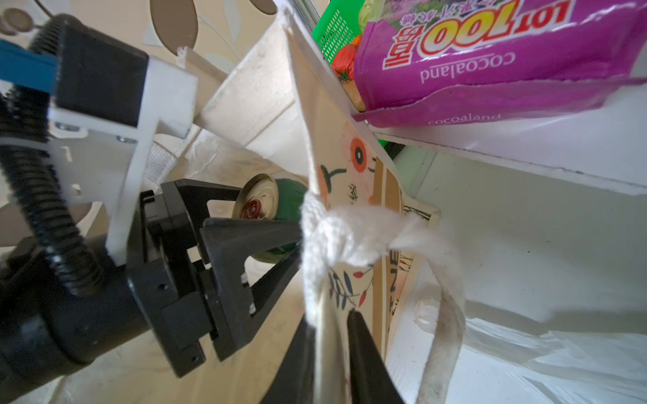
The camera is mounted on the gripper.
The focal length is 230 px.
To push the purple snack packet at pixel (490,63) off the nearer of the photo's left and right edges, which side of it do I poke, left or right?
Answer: left
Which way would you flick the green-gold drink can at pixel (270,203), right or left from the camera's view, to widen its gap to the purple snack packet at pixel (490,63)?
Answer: left
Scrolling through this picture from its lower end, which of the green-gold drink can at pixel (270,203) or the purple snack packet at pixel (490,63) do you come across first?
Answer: the green-gold drink can
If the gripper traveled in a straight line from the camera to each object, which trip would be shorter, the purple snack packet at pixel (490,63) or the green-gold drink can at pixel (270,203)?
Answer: the purple snack packet
